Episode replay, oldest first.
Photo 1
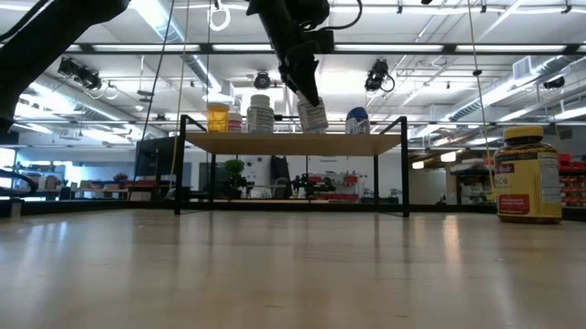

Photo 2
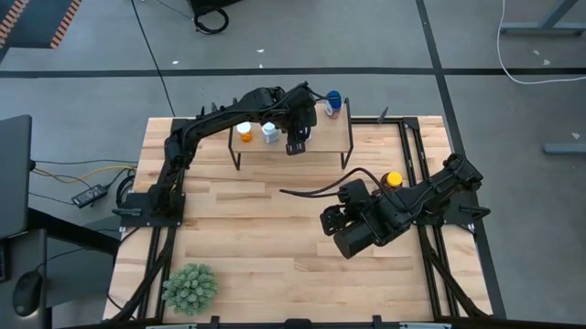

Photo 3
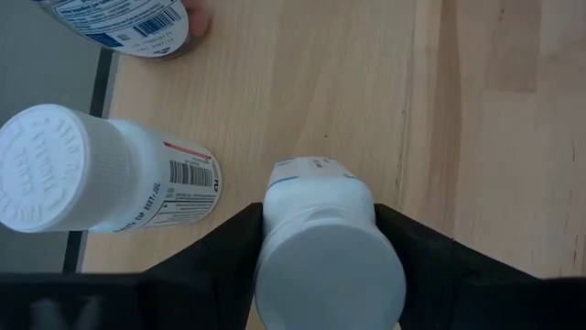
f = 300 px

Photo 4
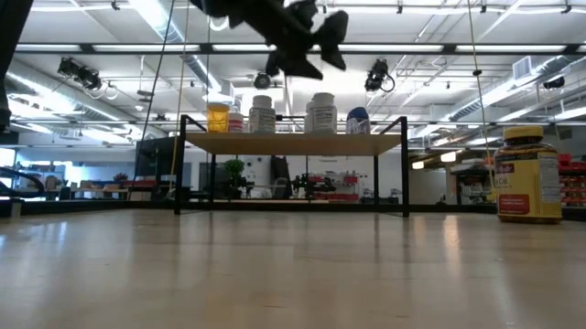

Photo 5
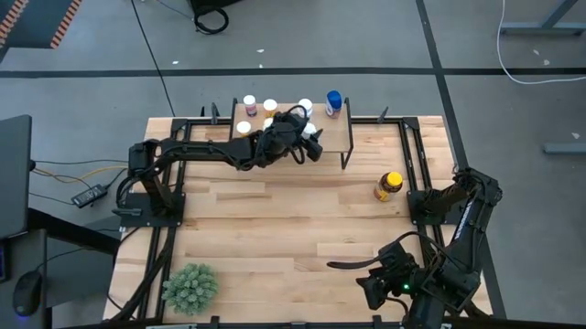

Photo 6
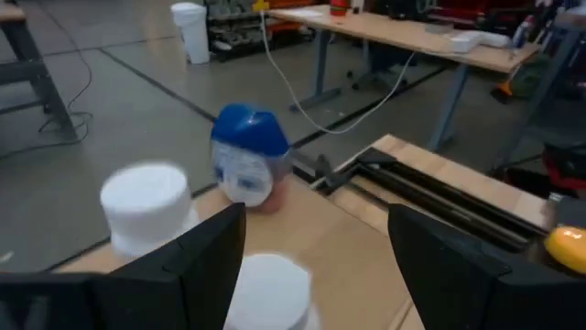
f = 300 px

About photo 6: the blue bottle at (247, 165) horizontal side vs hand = Left
